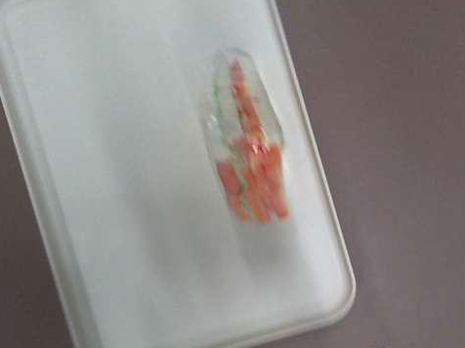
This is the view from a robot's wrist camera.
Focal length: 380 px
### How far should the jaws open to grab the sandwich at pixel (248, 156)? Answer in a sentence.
I'd estimate 0.07 metres.

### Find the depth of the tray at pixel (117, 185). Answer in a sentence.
Its depth is about 0.36 metres.

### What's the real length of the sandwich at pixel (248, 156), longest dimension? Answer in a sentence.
It's 0.17 metres long.

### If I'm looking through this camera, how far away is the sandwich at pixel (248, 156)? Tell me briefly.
0.33 metres.

